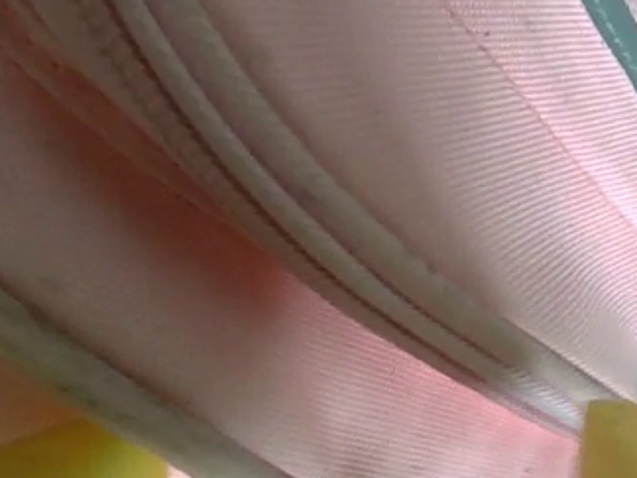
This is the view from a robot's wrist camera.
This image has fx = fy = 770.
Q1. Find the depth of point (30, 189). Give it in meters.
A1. 0.082 m.

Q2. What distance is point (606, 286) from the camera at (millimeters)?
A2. 126 mm.

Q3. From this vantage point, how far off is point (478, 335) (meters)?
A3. 0.109 m.

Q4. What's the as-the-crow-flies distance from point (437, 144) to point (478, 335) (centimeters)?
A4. 2.9 cm.

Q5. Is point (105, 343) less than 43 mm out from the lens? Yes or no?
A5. No.

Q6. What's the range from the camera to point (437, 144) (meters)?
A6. 0.097 m.

